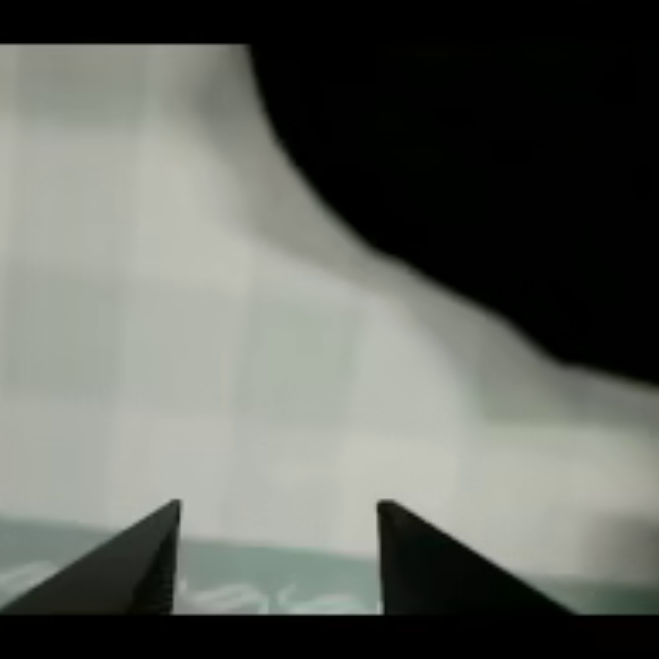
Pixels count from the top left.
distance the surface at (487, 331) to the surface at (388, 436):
2 inches
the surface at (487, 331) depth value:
11 inches
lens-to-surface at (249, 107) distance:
10 inches
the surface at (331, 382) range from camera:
11 inches
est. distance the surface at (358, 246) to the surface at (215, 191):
2 inches
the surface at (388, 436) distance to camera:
11 inches
